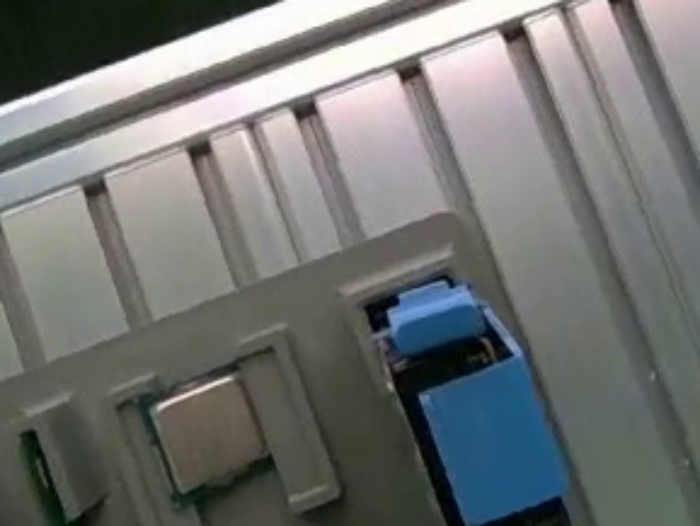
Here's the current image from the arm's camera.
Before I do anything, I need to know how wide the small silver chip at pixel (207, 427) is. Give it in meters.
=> Just about 0.031 m.
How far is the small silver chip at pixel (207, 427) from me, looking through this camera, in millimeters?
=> It's roughly 313 mm from the lens.
